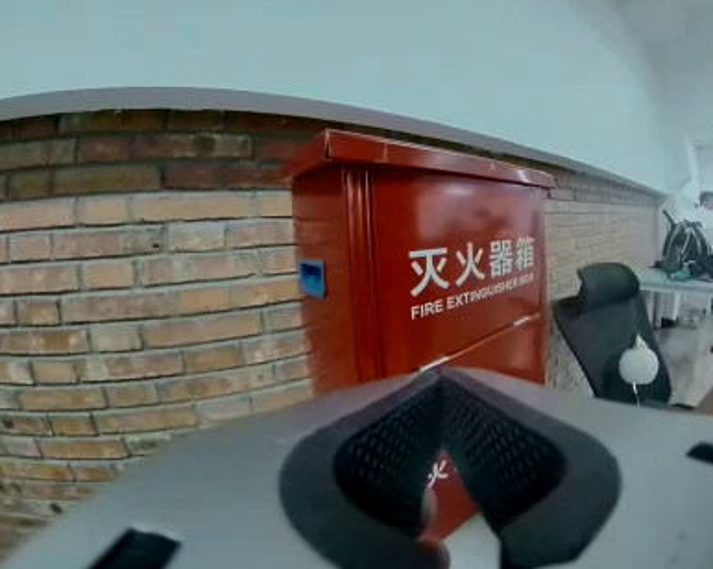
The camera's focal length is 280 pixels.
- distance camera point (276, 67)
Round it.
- That's 39 cm.
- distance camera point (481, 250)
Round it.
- That's 29 cm.
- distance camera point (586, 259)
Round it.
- That's 110 cm.
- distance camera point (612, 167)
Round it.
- That's 90 cm.
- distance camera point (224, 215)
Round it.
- That's 54 cm.
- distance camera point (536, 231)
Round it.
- That's 33 cm.
